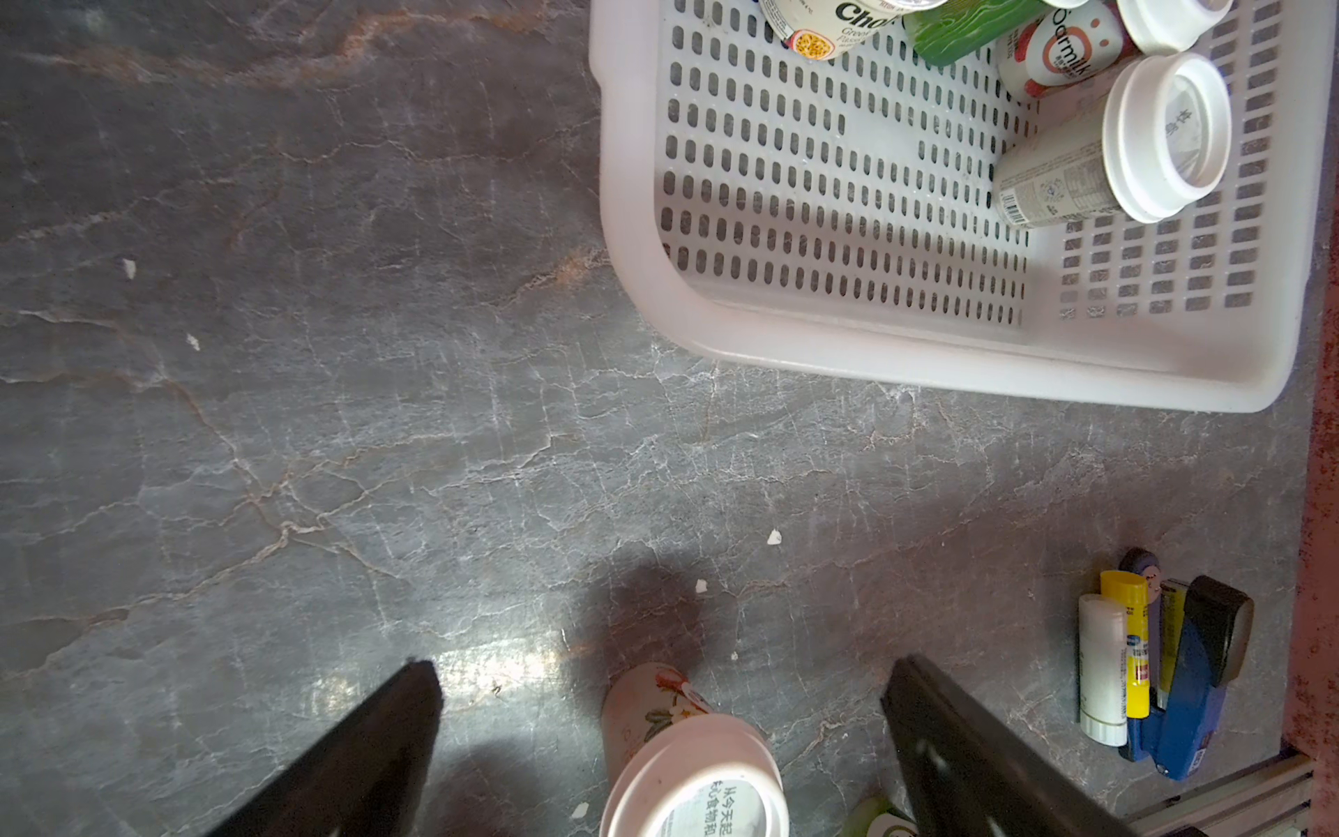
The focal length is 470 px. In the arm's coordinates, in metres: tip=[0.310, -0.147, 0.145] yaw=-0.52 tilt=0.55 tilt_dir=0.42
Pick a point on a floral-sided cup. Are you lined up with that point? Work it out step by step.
Floral-sided cup: pixel (653, 699)
Spot straight below the gripper: (566, 519)
Error right in the image ≈ 0.033 m
Error up in the image ≈ -0.071 m
Image right, in the arm's axes = (cos(yaw), sin(yaw)) = (cos(-0.52), sin(-0.52)) = (0.868, -0.497)
Image up, in the arm's axes = (-sin(yaw), cos(yaw)) = (0.497, 0.868)
Move = error right * image right + error up * image up = 0.033 * (0.868, -0.497) + (-0.071) * (0.497, 0.868) = (-0.007, -0.078) m
Goal = tip + move = (0.310, -0.147) + (-0.007, -0.078) = (0.303, -0.225) m
Length of the move = sqrt((-0.007)^2 + (-0.078)^2) = 0.078 m
Lined up (within 0.02 m)? 0.078 >= 0.02, so no
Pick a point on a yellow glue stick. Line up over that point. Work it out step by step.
Yellow glue stick: pixel (1123, 585)
Spot straight below the gripper: (566, 519)
Error right in the image ≈ 0.397 m
Error up in the image ≈ -0.075 m
Image right, in the arm's axes = (cos(yaw), sin(yaw)) = (cos(-0.52), sin(-0.52)) = (0.868, -0.497)
Image up, in the arm's axes = (-sin(yaw), cos(yaw)) = (0.497, 0.868)
Move = error right * image right + error up * image up = 0.397 * (0.868, -0.497) + (-0.075) * (0.497, 0.868) = (0.307, -0.262) m
Goal = tip + move = (0.310, -0.147) + (0.307, -0.262) = (0.617, -0.409) m
Length of the move = sqrt(0.307^2 + (-0.262)^2) = 0.404 m
Lined up to begin with (within 0.02 m)? 0.404 >= 0.02, so no
